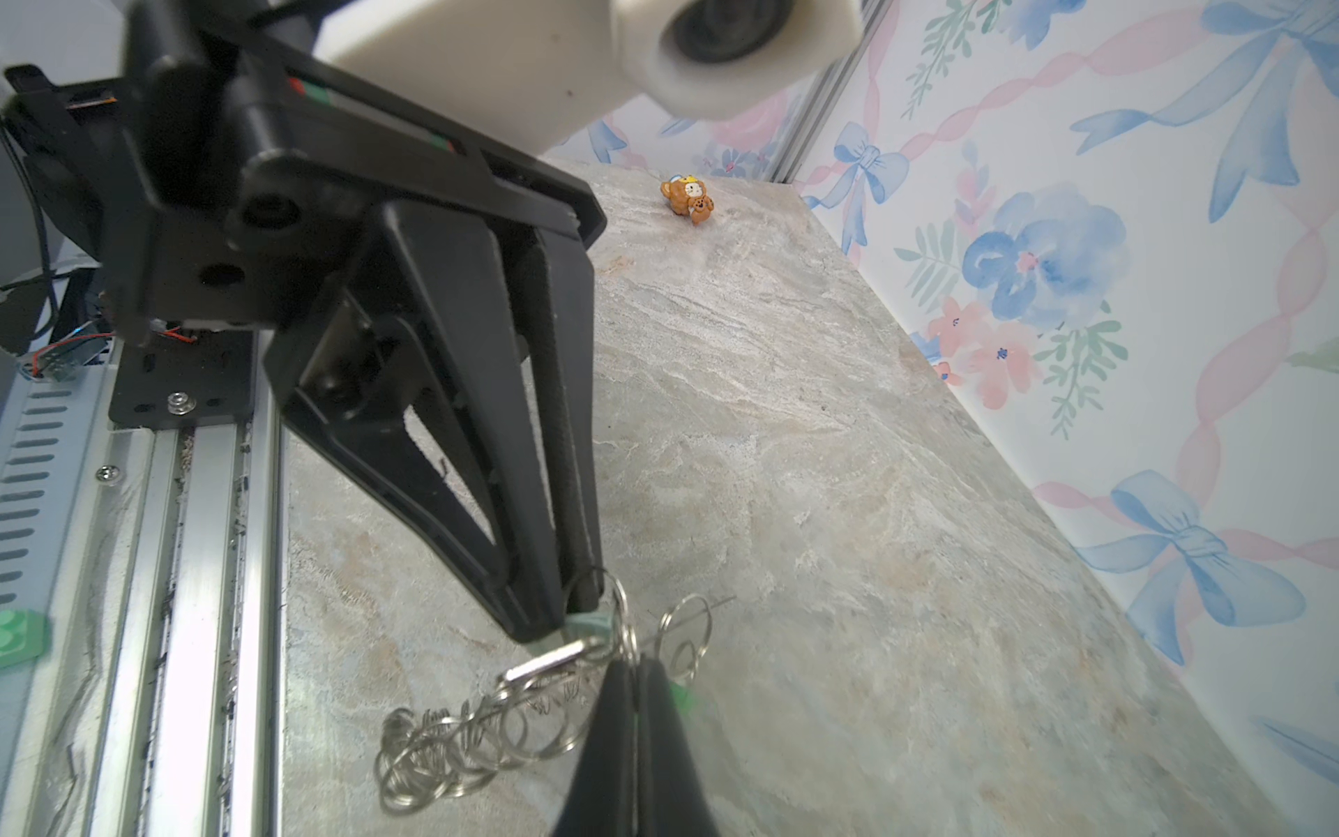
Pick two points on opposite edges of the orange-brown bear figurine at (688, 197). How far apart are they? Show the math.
Actual size ~ 6.4 cm
Opposite edges: (675, 177), (702, 220)
Apparent size = sqrt((702 - 675)**2 + (220 - 177)**2) = 51 px
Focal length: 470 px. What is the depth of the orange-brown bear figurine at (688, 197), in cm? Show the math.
Distance = focal length * actual size / apparent size = 470 * 6.4 / 51 = 59.0 cm
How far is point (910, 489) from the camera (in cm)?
49.2
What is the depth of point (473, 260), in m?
0.10
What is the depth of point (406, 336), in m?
0.09
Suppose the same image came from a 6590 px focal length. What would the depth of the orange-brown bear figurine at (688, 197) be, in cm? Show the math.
Distance = focal length * actual size / apparent size = 6590 * 6.4 / 51 = 827.0 cm
